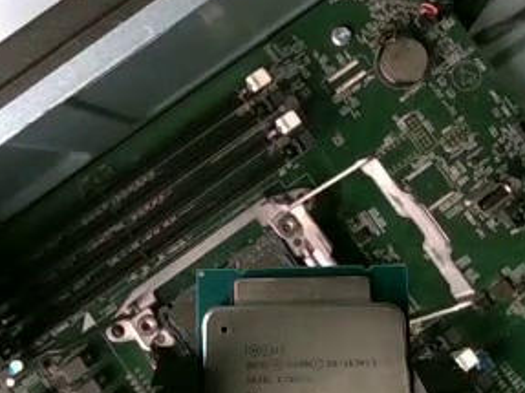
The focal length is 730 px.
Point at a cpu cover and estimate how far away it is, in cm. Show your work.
Pixel: (428, 240)
Endpoints: (372, 159), (473, 297)
Apparent size = √((473 - 372)² + (297 - 159)²) = 171 px
Real size ≈ 6.9 cm
Distance = focal length · real size / apparent size = 730 · 6.9 / 171 = 29.5 cm
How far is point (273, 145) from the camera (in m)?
0.301
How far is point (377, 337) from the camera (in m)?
0.147
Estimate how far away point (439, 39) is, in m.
0.305
